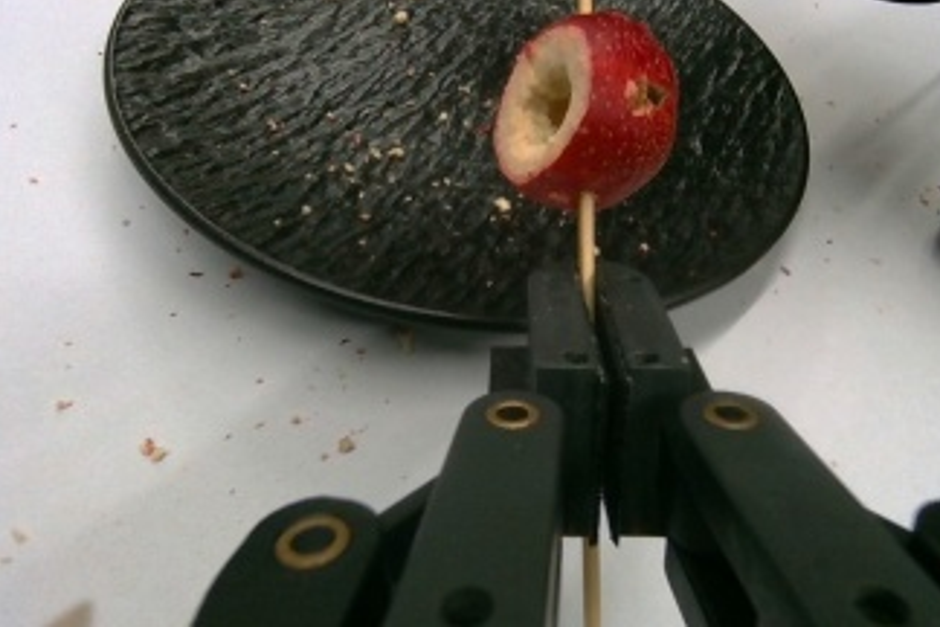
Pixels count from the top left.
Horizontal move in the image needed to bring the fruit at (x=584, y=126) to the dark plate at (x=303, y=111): left.
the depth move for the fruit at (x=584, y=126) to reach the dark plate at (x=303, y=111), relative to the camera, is farther
